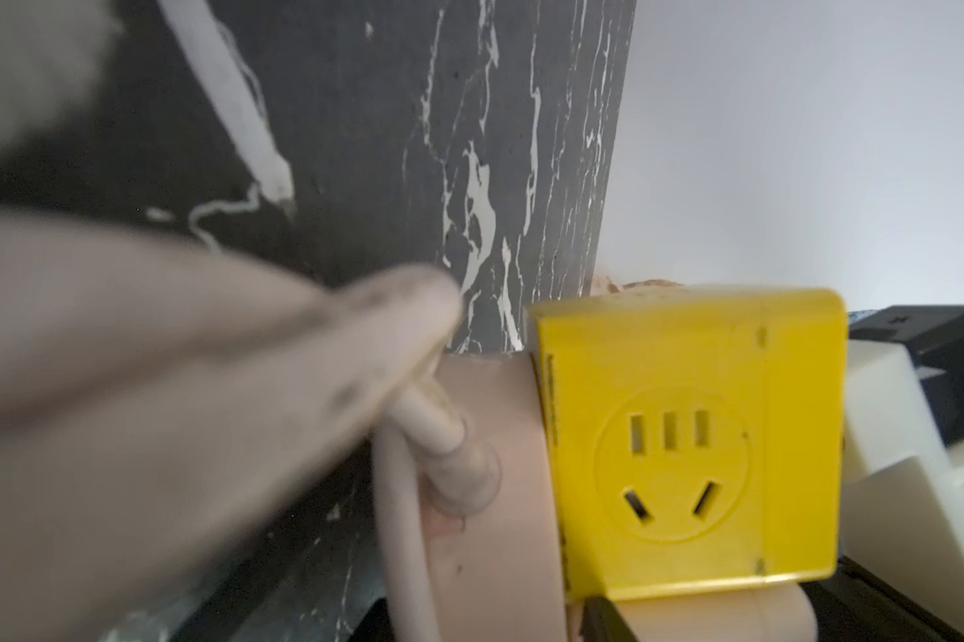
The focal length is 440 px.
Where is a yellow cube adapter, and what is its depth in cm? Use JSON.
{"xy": [694, 381], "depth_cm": 7.8}
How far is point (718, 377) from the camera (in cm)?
7.8
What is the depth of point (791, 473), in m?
0.081
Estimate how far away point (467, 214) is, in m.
0.130
